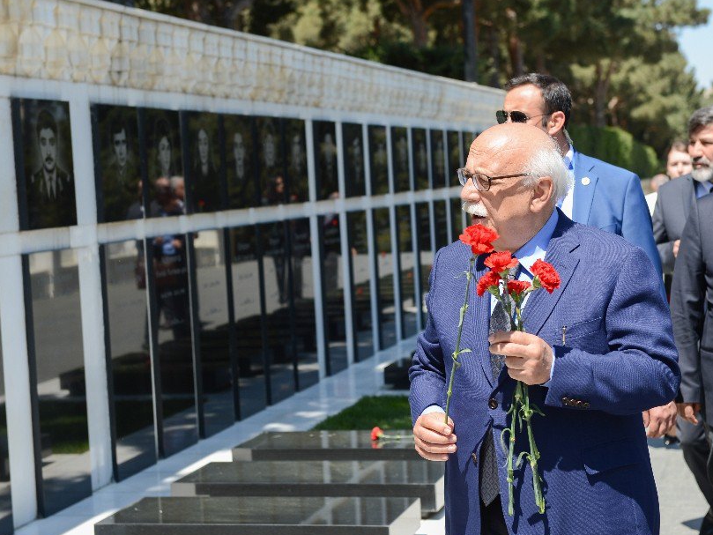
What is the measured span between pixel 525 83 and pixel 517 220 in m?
1.78

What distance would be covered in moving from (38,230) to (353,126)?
7660 mm

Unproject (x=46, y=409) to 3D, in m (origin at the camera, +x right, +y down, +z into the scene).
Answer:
(-1.92, 0.88, 8.35)

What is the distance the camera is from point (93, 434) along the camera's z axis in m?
9.03

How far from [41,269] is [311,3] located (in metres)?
35.9

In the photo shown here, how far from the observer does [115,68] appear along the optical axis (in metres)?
9.50

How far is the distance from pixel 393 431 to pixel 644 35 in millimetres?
48710

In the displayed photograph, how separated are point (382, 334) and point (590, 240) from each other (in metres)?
13.2

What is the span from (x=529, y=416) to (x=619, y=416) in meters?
0.32

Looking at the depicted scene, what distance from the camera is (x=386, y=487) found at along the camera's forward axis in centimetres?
772

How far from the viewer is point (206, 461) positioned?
9.97m

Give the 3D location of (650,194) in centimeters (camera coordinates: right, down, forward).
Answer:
(194, -48, 889)

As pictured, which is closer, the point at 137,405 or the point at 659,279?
the point at 659,279

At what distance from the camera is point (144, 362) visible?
981cm

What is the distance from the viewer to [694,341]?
18.2 ft

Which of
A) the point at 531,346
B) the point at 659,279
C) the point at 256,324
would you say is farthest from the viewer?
the point at 256,324

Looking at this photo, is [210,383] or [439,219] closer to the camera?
[210,383]

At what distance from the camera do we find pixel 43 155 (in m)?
8.50

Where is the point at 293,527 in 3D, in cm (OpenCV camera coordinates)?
(-31, 128, 663)

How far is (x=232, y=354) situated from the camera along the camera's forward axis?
11455mm

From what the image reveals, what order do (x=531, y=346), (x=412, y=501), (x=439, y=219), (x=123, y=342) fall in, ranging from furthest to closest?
(x=439, y=219) > (x=123, y=342) > (x=412, y=501) > (x=531, y=346)

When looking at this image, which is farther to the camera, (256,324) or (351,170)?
(351,170)

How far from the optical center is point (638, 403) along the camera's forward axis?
10.6 ft
